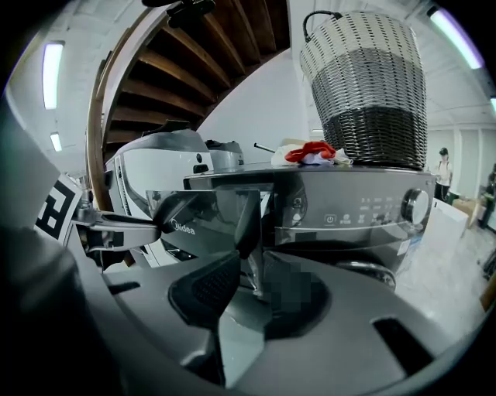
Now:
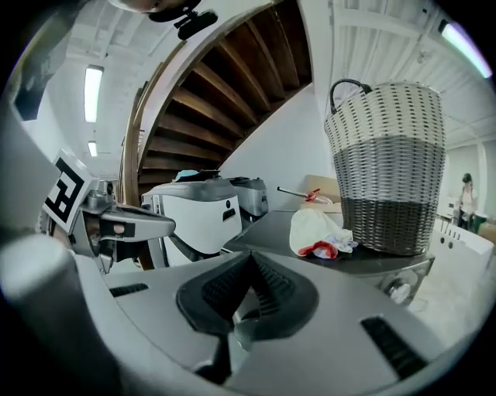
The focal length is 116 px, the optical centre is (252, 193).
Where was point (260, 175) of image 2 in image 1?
[235, 140]
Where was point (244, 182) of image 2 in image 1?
[218, 145]
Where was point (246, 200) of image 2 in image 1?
[221, 163]
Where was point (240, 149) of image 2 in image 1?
[213, 115]
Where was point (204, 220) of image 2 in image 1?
[171, 172]
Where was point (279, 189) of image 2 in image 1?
[256, 145]
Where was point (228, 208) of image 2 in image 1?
[199, 162]
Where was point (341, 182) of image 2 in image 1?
[322, 106]
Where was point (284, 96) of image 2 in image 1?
[260, 59]
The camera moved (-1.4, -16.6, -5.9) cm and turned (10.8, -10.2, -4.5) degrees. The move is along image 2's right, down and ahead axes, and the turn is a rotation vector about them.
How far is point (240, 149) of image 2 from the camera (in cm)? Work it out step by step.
In image 1: (213, 115)
Lens distortion: too large to triangulate
Depth: about 181.4 cm
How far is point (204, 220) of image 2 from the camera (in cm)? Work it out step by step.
In image 1: (171, 172)
Lens distortion: too large to triangulate
Depth: about 57.0 cm
